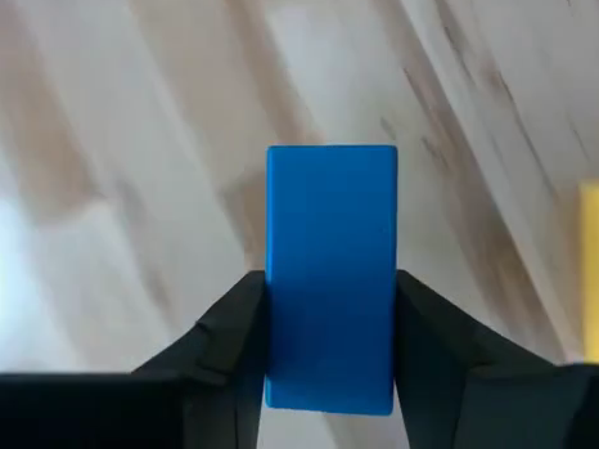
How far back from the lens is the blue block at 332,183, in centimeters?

It's about 9.2 cm away.

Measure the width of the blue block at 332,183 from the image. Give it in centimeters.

Looks like 2.8 cm.

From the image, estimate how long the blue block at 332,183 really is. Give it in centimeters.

5.8 cm, roughly.

